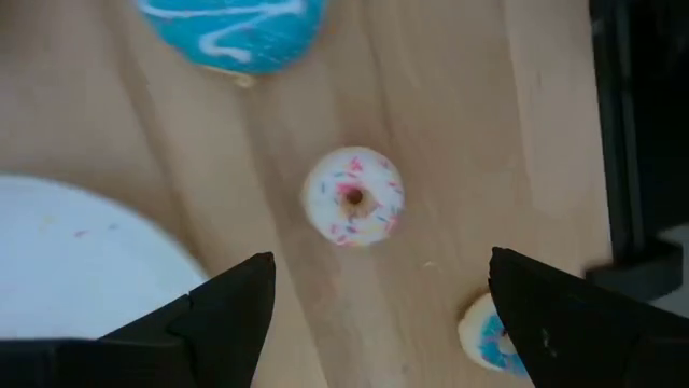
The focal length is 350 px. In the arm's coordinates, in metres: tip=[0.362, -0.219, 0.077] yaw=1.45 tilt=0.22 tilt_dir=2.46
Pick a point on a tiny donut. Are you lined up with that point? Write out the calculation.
Tiny donut: pixel (353, 198)
Spot straight below the gripper: (353, 215)
Error right in the picture ≈ 0.001 m
Error up in the picture ≈ 0.007 m
Picture right, in the arm's axes = (cos(yaw), sin(yaw)) = (cos(1.45), sin(1.45)) = (0.121, 0.993)
Picture up, in the arm's axes = (-sin(yaw), cos(yaw)) = (-0.993, 0.121)
Move = error right · picture right + error up · picture up = 0.001 · (0.121, 0.993) + 0.007 · (-0.993, 0.121) = (-0.007, 0.002) m
Target = tip + move = (0.362, -0.219) + (-0.007, 0.002) = (0.355, -0.217) m
Distance to move = √((-0.007)² + 0.002²) = 0.007 m
Lined up (within 0.02 m)? 0.007 < 0.02, so yes
